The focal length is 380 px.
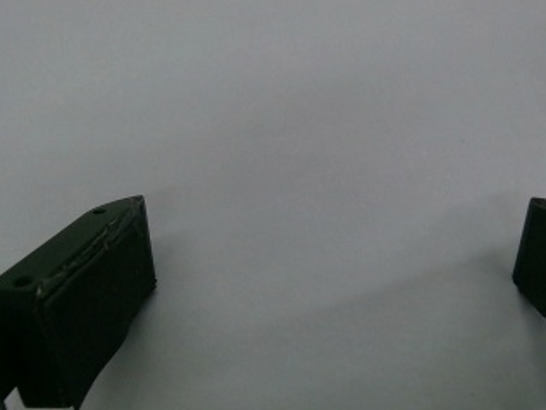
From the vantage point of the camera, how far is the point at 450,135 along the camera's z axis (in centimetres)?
11.7

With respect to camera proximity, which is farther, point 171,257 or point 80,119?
point 80,119

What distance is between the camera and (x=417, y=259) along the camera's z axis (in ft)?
0.336

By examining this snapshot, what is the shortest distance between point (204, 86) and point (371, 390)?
0.109 metres

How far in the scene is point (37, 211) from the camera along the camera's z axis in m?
0.113

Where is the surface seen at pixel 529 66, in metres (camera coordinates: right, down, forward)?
(0.090, -0.049, 0.125)

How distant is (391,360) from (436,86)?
3.58 inches

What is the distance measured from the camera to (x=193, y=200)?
11.5 cm

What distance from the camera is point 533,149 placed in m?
0.113

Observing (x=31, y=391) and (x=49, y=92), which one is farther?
(x=49, y=92)

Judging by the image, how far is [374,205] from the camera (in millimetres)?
110

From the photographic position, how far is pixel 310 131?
122 millimetres

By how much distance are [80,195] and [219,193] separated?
4.1 centimetres

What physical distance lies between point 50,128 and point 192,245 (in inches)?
2.64

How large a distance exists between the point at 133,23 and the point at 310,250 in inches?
4.45

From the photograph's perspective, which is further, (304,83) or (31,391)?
(304,83)

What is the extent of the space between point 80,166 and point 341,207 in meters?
0.084

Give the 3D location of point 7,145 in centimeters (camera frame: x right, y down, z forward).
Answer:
(-8.8, -2.0, 12.9)

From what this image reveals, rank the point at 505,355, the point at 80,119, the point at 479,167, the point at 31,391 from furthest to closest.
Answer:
the point at 80,119
the point at 479,167
the point at 505,355
the point at 31,391

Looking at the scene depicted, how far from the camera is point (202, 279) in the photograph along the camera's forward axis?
0.346 ft

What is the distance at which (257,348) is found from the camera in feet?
0.319

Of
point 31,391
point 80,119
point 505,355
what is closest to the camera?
point 31,391

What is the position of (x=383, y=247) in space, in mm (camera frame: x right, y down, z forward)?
(31, 12, 105)
